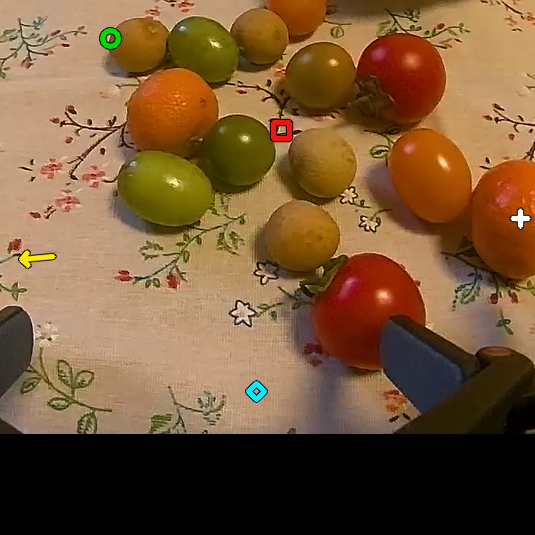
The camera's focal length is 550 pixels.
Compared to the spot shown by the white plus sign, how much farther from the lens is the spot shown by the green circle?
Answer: 2.2 in.
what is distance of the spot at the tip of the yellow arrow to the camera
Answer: 7.7 in.
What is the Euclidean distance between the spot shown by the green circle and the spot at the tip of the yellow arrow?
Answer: 4.2 in.
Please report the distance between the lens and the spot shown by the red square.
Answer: 9.1 in.
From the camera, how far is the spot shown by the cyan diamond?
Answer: 6.9 in.
